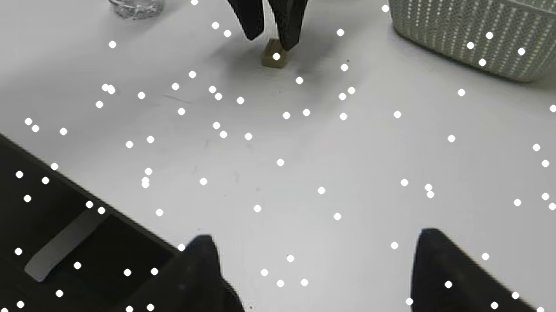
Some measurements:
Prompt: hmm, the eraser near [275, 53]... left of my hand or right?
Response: left

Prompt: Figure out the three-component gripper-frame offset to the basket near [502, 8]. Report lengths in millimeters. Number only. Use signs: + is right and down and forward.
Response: 170, -20, 356

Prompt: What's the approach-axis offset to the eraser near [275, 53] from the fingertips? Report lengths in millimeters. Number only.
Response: 407

